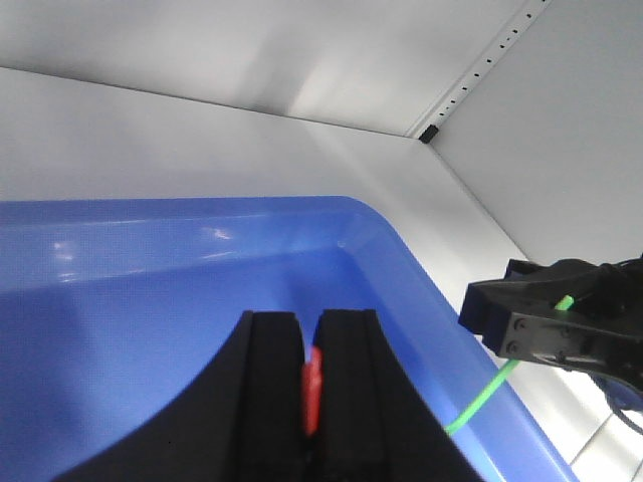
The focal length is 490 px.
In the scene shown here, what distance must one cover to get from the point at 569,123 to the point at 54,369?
545mm

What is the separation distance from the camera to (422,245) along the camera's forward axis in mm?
452

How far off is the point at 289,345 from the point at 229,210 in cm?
18.0

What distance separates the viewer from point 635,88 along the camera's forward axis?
1.658ft

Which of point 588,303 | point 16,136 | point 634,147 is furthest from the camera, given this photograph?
point 634,147

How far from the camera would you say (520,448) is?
28.8cm

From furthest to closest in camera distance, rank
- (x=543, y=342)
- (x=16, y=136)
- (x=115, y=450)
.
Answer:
(x=16, y=136) → (x=543, y=342) → (x=115, y=450)

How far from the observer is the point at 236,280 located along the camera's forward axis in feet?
0.93

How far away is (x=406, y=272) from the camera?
33.7 centimetres

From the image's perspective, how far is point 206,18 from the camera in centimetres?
35.8

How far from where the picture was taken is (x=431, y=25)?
19.60 inches

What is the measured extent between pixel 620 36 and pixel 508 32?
11.4 cm

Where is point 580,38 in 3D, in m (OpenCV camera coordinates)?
(0.291, -0.195, 0.538)

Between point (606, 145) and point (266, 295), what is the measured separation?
1.400 feet

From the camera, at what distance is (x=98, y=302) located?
0.23m

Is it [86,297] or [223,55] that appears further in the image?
[223,55]

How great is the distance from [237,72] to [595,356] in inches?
12.85

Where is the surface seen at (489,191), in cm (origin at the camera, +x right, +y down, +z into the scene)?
(22.0, -3.4, 60.9)

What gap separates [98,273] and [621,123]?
0.52 metres

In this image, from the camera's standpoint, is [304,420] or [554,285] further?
[554,285]

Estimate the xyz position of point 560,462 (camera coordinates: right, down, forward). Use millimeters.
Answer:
(140, 137, 280)

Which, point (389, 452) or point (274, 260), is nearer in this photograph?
point (389, 452)

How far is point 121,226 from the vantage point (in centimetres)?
23.2
